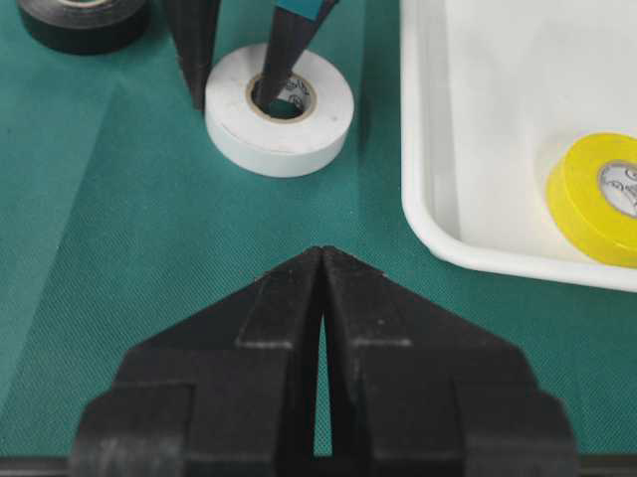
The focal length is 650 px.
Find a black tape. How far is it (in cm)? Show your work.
Location: (74, 27)
Opposite edges: (26, 27), (145, 27)
Apparent size = 145 - 26 = 119 px
Real size ~ 6.0 cm
Depth = focal length * real size / apparent size = 650 * 6.0 / 119 = 32.8 cm
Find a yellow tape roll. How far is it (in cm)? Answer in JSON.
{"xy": [591, 191], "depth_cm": 32.7}
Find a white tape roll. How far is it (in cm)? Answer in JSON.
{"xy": [269, 146], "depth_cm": 30.5}
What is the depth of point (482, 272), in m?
0.315
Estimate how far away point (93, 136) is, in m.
0.317
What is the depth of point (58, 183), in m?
0.300
